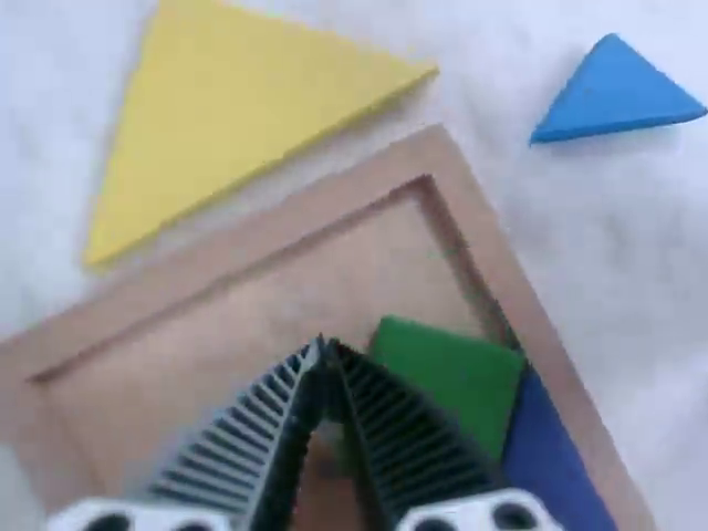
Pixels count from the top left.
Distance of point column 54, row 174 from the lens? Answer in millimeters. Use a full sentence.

The distance between the lens and point column 54, row 174 is 119 mm.

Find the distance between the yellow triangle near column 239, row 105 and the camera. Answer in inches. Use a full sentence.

The estimated depth of the yellow triangle near column 239, row 105 from the camera is 4.6 in.

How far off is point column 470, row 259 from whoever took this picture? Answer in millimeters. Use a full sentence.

Seen from the camera, point column 470, row 259 lies at a depth of 122 mm.

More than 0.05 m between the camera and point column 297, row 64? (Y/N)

Y

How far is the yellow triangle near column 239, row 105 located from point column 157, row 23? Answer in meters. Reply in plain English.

Straight-line distance, the yellow triangle near column 239, row 105 to point column 157, row 23: 0.026 m.

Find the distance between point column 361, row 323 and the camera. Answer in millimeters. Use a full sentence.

From the lens, point column 361, row 323 is about 124 mm away.

